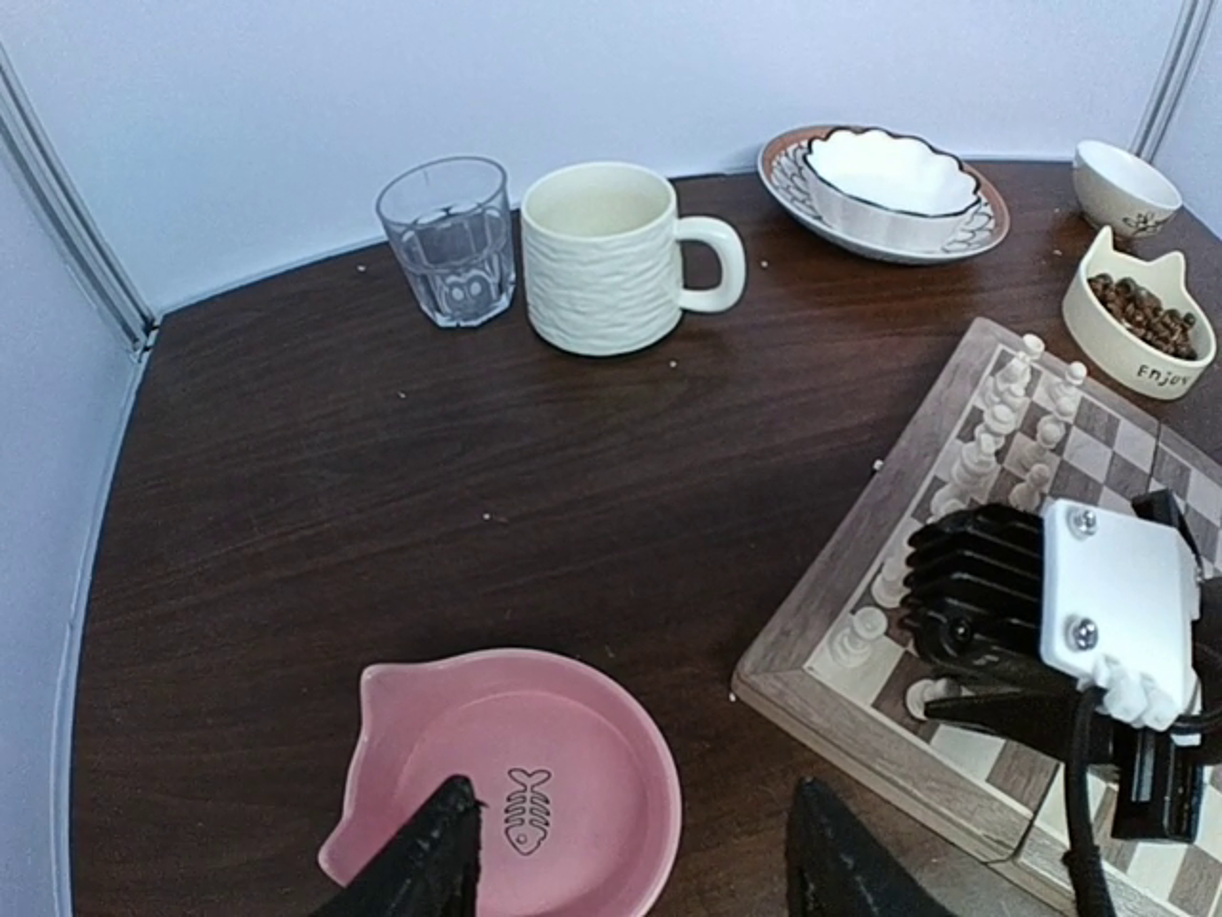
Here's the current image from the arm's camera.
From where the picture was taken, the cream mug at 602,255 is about 32.8 centimetres away.
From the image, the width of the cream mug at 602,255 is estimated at 12.6 centimetres.
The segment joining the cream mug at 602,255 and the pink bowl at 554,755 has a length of 24.7 centimetres.
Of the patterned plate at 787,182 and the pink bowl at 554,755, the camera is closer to the pink bowl.
